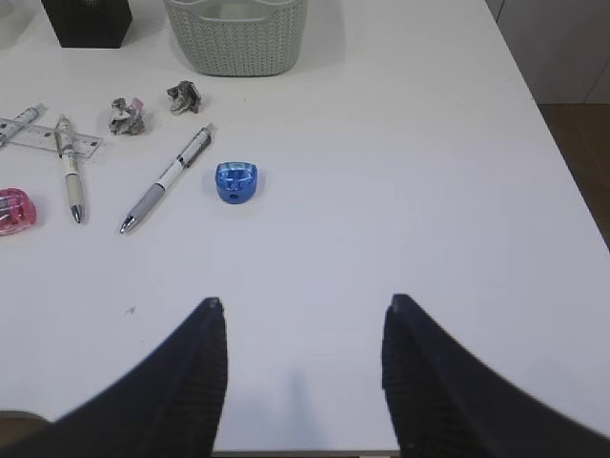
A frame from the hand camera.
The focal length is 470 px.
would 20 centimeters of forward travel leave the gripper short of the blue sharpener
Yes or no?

yes

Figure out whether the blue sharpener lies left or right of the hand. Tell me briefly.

Hmm, left.

